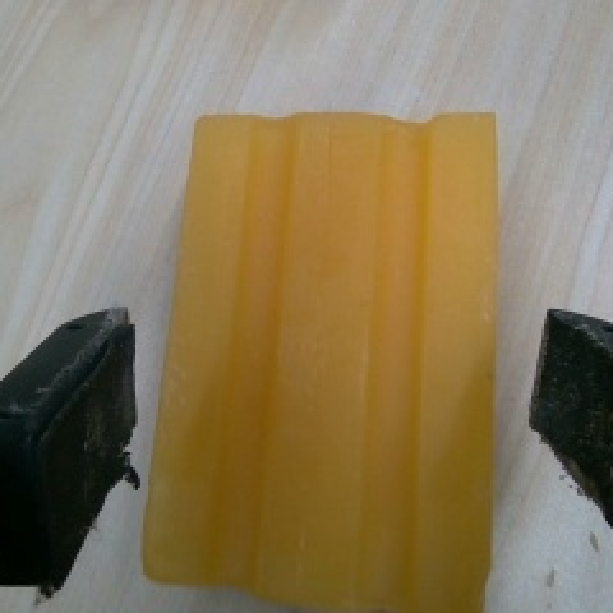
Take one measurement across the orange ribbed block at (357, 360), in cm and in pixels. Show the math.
Physical size ~ 6.8 cm
Edge pixels: (170, 354), (492, 365)
Size in the image = sqrt((492 - 170)**2 + (365 - 354)**2) = 322 px
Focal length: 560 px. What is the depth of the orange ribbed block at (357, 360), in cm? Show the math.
Distance from the camera = focal length * physical size / size in the image = 560 * 6.8 / 322 = 11.8 cm
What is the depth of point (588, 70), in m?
0.152
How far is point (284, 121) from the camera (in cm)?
13.0
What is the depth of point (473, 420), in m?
0.111
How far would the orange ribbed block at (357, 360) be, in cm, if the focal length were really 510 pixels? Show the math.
Distance from the camera = focal length * physical size / size in the image = 510 * 6.8 / 322 = 10.8 cm
